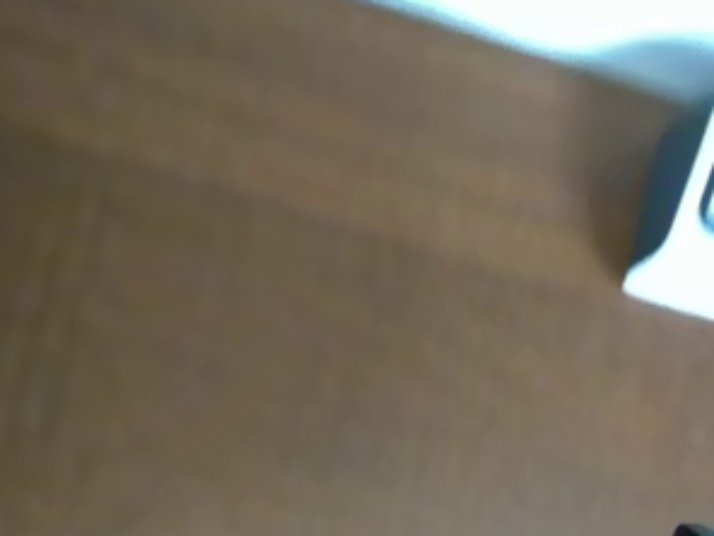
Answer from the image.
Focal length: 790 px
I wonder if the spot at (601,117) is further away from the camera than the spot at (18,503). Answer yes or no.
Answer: yes
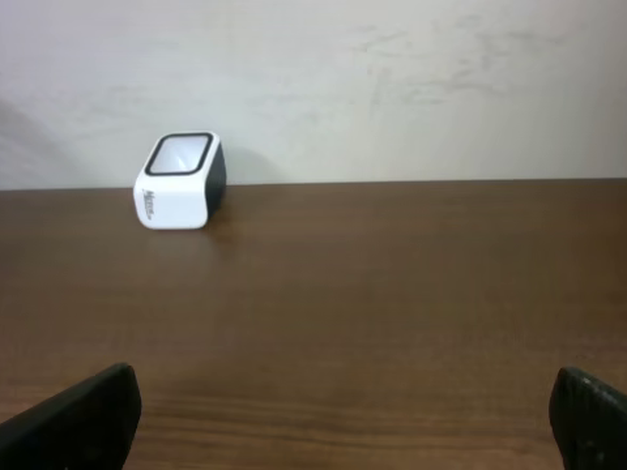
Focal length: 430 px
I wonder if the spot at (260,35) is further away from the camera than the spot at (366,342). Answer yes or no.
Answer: yes
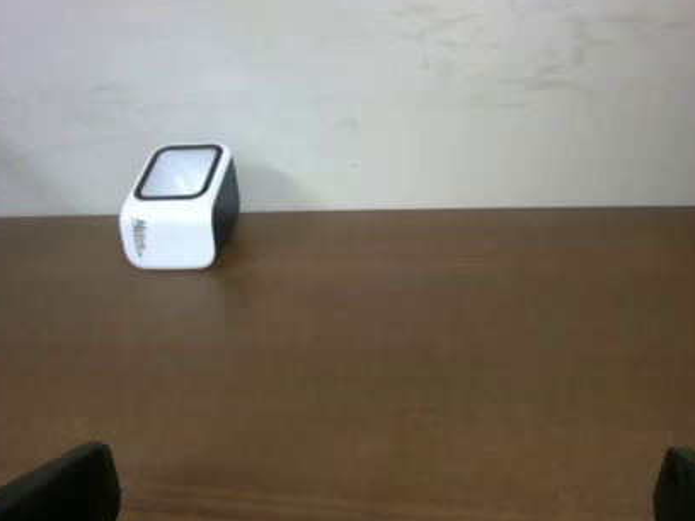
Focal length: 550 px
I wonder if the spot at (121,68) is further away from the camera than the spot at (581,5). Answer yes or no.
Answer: yes
